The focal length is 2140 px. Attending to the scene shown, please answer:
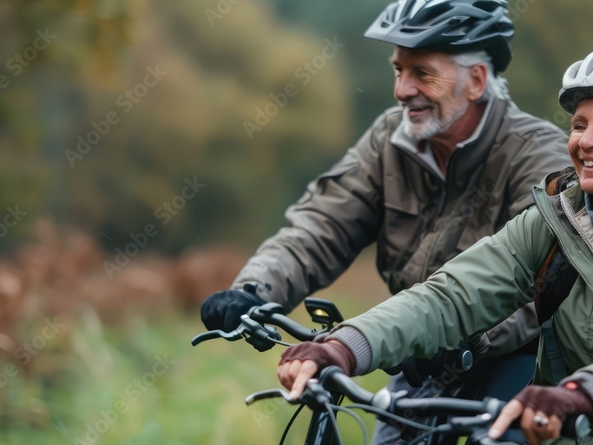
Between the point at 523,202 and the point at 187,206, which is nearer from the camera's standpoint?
the point at 523,202

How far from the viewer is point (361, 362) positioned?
580 cm

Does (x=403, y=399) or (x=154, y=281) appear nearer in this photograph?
(x=403, y=399)

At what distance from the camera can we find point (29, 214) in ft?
66.4

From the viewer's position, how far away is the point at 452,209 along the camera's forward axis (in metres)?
8.49

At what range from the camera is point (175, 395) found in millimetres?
16889

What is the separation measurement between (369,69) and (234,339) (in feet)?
52.9

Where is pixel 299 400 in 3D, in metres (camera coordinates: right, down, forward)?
(0.01, 0.45, 5.44)

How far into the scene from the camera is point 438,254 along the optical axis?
8.35 meters

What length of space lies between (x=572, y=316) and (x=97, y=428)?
961 centimetres

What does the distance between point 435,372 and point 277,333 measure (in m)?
0.94

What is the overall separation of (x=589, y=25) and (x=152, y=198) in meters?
5.14

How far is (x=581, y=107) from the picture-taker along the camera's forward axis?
21.0 feet

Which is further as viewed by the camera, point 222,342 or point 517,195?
point 222,342

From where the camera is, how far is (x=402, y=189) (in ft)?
28.8

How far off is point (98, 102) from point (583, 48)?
520 cm

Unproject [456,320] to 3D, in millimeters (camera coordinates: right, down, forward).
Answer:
(471, 288, 6301)

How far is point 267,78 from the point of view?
23148mm

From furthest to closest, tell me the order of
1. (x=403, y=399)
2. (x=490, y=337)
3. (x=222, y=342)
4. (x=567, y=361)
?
1. (x=222, y=342)
2. (x=490, y=337)
3. (x=567, y=361)
4. (x=403, y=399)

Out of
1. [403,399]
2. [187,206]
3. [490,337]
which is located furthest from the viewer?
[187,206]

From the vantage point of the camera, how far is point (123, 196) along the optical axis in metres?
22.8

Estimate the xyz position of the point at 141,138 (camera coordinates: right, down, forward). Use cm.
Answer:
(-165, -90, 2295)

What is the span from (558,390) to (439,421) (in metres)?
2.31
